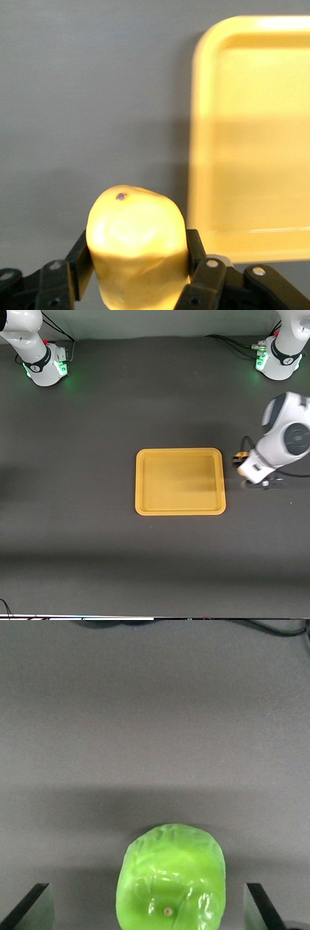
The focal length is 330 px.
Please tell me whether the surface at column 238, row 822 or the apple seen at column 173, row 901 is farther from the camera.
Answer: surface at column 238, row 822
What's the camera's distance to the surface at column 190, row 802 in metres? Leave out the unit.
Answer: 0.23
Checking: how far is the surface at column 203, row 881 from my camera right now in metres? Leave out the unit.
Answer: 0.17
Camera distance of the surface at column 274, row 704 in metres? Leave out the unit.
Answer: 0.22
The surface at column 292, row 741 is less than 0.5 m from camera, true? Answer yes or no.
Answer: Yes.
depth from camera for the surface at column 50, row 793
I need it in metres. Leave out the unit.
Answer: 0.24
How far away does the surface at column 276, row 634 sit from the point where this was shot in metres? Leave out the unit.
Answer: 0.22
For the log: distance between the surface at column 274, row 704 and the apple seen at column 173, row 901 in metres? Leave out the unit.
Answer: 0.15
